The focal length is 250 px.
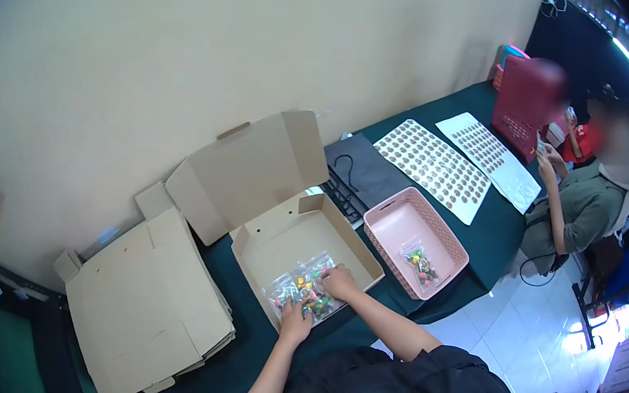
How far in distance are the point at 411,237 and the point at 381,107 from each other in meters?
0.575

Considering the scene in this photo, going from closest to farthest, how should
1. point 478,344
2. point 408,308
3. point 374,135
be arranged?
point 408,308
point 374,135
point 478,344

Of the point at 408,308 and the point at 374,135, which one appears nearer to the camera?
the point at 408,308

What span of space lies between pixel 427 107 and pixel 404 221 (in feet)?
2.252

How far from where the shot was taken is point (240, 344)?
1.891 ft

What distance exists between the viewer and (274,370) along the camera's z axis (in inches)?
16.15

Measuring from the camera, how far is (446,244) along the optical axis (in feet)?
2.397

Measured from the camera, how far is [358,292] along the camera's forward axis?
1.711 ft

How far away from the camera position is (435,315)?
2.643ft

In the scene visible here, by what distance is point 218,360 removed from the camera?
19.90 inches

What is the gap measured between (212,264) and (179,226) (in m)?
0.199

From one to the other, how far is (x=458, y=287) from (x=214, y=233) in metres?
0.829

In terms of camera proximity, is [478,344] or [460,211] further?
[478,344]

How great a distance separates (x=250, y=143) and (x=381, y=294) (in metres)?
0.604

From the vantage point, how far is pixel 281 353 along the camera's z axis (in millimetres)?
440

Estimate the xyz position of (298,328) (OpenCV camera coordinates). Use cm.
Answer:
(-3.4, 29.9, 49.9)

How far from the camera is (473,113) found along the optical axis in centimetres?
116.5

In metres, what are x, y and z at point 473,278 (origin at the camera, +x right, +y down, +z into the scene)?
(0.548, 0.266, 0.680)

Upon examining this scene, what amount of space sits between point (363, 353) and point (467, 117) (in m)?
1.290

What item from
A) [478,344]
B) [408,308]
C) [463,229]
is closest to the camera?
[408,308]

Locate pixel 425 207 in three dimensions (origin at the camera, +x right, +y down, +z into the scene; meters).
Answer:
(0.374, 0.033, 0.771)

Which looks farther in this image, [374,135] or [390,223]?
[374,135]

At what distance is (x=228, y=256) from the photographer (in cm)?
73.4
